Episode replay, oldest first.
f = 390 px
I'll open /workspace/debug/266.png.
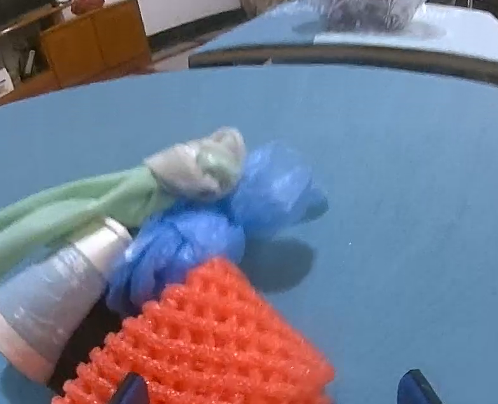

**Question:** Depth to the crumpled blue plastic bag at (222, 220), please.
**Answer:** 0.172 m

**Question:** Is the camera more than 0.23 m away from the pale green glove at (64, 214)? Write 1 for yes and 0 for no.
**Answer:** 0

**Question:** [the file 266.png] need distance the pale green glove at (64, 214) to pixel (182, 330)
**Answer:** 0.076 m

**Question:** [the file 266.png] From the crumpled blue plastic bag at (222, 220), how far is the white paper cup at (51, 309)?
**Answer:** 0.084 m

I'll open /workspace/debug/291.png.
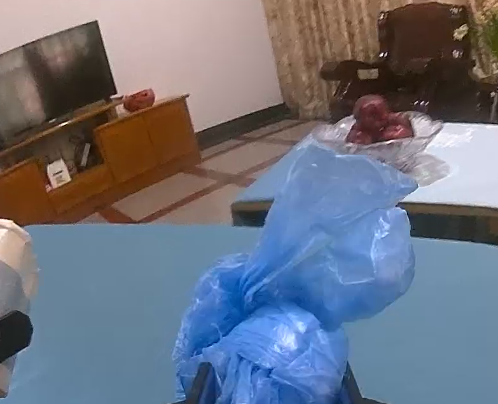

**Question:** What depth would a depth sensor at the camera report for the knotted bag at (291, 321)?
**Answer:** 0.115 m

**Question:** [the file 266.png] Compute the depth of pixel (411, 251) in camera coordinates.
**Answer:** 0.185 m

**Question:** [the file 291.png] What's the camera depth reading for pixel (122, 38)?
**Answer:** 3.042 m

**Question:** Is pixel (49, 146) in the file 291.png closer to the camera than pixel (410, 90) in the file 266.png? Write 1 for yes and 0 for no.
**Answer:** 0

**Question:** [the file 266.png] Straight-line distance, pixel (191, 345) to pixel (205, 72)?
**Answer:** 0.438 m

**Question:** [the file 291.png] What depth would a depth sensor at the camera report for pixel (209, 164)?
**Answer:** 3.114 m

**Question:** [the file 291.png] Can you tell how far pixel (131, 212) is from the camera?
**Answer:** 2.523 m

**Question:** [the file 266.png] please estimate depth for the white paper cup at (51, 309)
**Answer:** 0.142 m

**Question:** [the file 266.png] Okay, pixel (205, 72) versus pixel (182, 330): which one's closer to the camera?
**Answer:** Pixel (182, 330)

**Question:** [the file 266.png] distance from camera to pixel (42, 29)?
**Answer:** 2.419 m

